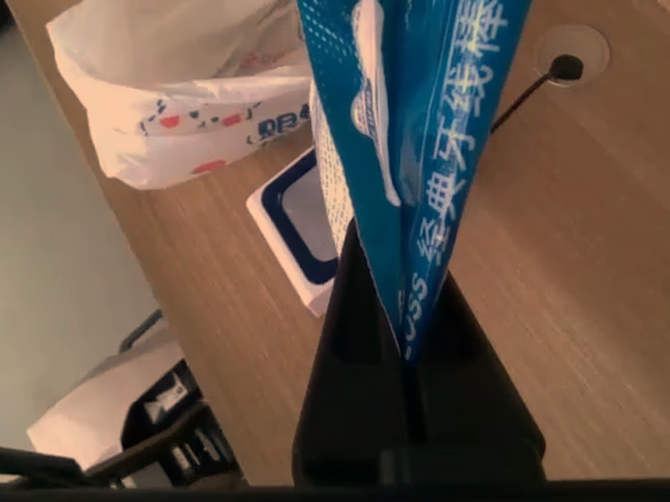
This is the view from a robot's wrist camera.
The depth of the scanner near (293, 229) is 32.6 centimeters.
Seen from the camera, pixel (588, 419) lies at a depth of 28.2 centimeters.
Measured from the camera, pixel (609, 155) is 32.2 centimeters away.
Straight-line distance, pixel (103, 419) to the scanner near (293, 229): 80.9 centimeters.
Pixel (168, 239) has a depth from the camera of 37.9 centimeters.
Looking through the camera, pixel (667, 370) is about 28.0 centimeters away.
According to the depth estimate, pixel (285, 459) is 31.7 centimeters from the camera.
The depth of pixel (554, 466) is 28.0 centimeters.
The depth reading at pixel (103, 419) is 91.3 centimeters.
